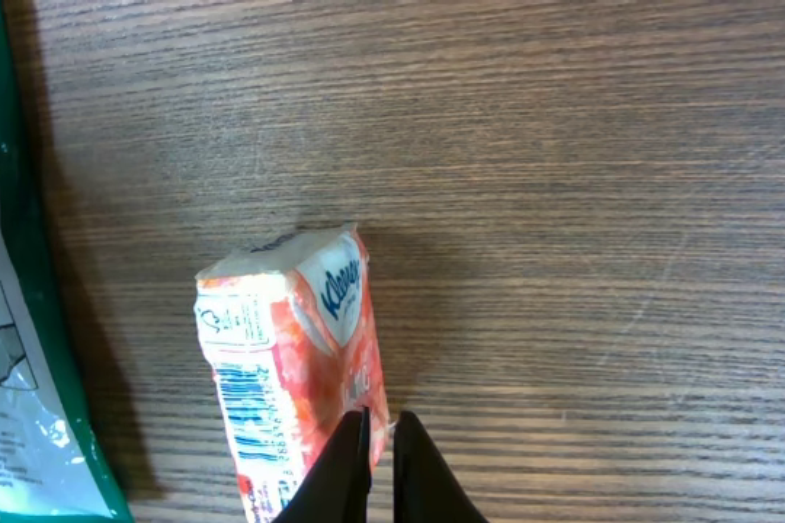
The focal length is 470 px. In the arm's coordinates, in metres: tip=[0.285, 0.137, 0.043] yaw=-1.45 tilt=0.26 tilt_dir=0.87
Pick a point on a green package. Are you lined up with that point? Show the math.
Green package: pixel (12, 459)
Going straight down, the gripper lands at: (412, 330)
Gap right in the image ≈ -0.148 m
Gap up in the image ≈ -0.059 m
Image right, in the arm's axes = (cos(yaw), sin(yaw)) = (cos(-1.45), sin(-1.45)) = (0.121, -0.993)
Image up, in the arm's axes = (-sin(yaw), cos(yaw)) = (0.993, 0.121)
Move = gap right × image right + gap up × image up = -0.148 × (0.121, -0.993) + (-0.059) × (0.993, 0.121) = (-0.076, 0.140) m
Target = tip + move = (0.285, 0.137) + (-0.076, 0.140) = (0.209, 0.277) m
Distance to move = √((-0.076)² + 0.140²) = 0.159 m
Lined up (within 0.02 m)? 0.159 ≥ 0.02, so no
